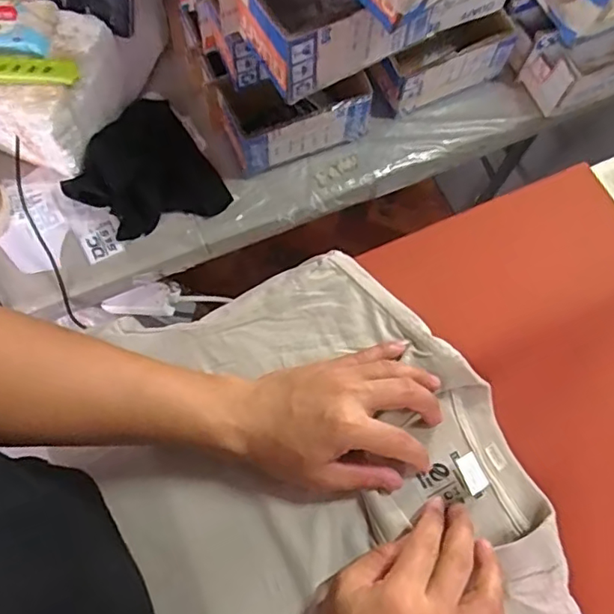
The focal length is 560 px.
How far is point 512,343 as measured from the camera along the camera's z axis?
463 millimetres

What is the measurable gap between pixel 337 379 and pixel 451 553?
5.38 inches

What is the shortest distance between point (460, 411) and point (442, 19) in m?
0.448

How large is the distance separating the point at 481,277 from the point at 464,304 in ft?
0.092

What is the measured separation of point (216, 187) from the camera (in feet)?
2.089

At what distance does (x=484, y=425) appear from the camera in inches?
17.26

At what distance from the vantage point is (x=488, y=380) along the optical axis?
456 millimetres

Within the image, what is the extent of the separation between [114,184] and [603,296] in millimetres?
486

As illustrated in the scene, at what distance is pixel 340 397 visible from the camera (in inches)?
15.12

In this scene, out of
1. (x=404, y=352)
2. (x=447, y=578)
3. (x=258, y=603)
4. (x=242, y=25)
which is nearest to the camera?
(x=447, y=578)

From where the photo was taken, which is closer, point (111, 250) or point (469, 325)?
point (469, 325)

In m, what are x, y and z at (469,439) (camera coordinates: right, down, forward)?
(0.127, 0.103, 0.434)

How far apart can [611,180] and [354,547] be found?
417mm

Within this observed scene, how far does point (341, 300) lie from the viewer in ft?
1.528

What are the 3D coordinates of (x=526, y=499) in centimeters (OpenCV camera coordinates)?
(16.5, 14.5, 41.9)

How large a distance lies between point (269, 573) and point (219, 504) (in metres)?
0.061

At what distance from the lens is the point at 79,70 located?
0.571 m

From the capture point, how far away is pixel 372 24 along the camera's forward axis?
1.549ft

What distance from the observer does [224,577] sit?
0.404 metres

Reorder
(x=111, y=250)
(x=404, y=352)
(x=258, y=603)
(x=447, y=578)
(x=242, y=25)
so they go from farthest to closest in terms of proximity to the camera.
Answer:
(x=111, y=250)
(x=242, y=25)
(x=404, y=352)
(x=258, y=603)
(x=447, y=578)

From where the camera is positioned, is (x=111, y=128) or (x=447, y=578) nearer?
(x=447, y=578)

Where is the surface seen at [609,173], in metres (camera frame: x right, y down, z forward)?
(0.295, -0.130, 0.543)

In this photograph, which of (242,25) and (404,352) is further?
(242,25)
